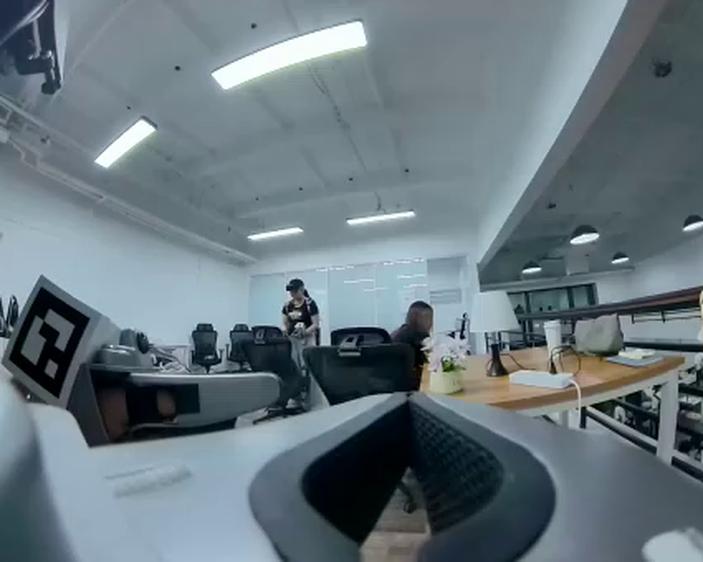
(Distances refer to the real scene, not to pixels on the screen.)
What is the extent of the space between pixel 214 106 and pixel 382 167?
8.762ft

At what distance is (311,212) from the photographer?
5339 millimetres

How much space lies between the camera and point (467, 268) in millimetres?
4593

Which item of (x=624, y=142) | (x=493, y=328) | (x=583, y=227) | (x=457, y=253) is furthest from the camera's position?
(x=457, y=253)

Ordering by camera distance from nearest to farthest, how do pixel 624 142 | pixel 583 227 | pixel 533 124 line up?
1. pixel 533 124
2. pixel 624 142
3. pixel 583 227

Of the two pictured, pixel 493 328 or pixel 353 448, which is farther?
pixel 493 328

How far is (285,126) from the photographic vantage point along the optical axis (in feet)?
10.518

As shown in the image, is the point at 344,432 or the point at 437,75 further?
the point at 437,75

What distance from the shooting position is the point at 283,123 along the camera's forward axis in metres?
3.141

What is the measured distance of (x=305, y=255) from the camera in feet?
19.096

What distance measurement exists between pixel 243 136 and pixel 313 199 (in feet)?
5.700

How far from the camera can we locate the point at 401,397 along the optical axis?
103 millimetres

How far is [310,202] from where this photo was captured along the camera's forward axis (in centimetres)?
486.3

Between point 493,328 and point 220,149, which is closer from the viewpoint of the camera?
point 493,328

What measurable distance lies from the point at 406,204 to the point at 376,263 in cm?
139.4

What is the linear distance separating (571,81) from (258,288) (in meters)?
6.426

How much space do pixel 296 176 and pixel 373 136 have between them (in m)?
1.624

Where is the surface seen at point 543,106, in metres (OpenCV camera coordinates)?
(1.317, -1.285, 1.222)

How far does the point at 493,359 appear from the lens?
911mm

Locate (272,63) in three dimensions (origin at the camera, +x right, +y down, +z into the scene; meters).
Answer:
(-0.648, -1.522, 1.463)

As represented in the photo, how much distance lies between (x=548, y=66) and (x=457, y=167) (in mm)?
2828

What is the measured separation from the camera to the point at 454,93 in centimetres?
238.7

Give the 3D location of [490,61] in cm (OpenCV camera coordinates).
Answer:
(136.5, -239.7, 186.6)
